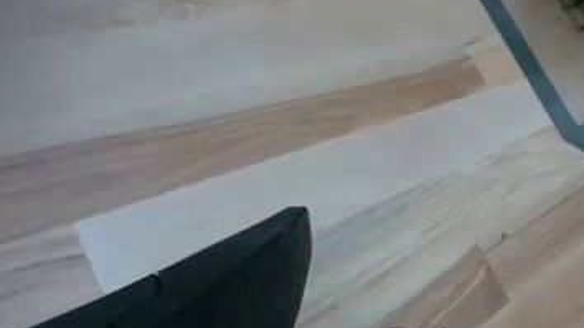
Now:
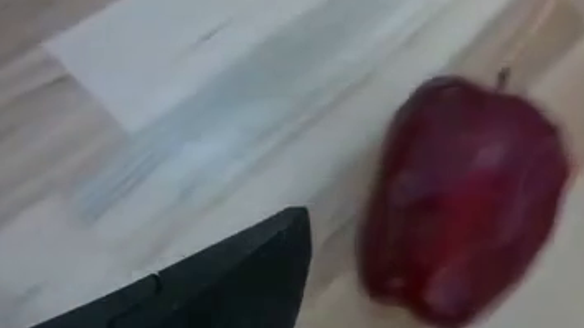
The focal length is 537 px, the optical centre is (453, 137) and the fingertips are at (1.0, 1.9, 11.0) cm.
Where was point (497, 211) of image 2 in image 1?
out of view
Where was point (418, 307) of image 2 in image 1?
out of view
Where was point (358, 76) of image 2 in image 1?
[325, 304]
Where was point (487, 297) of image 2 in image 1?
out of view
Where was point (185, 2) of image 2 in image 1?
[205, 212]
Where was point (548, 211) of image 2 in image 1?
out of view
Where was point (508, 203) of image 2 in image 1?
out of view
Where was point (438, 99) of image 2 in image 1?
out of view
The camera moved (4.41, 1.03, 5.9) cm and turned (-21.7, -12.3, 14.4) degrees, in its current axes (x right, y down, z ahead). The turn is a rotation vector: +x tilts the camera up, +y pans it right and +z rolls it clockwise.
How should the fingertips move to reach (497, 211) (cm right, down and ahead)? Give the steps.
In image 1: out of view, so can't triangulate
Estimated depth ≈ 16.2 cm
Right of the camera = (x - centre x) × depth / focal length = (497 - 453) × 16.2 / 537 = 1.3 cm
Down from the camera = (y - centre y) × depth / focal length = (211 - 137) × 16.2 / 537 = 2.2 cm
From the fingertips = (right, down, depth) - fingertips = (1.3, 2.2, 16.2) - (1.0, 1.9, 11.0) = (0.3, 0.3, 5.2) cm
Would closing now pinch that exact spot? no
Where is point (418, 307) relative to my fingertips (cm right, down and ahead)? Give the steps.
In image 1: out of view, so can't triangulate
Estimated depth ≈ 16.8 cm
Right of the camera = (x - centre x) × depth / focal length = (418 - 453) × 16.8 / 537 = -1.1 cm
Down from the camera = (y - centre y) × depth / focal length = (307 - 137) × 16.8 / 537 = 5.3 cm
From the fingertips = (right, down, depth) - fingertips = (-1.1, 5.3, 16.8) - (1.0, 1.9, 11.0) = (-2.1, 3.4, 5.8) cm
Would closing now pinch that exact spot? no
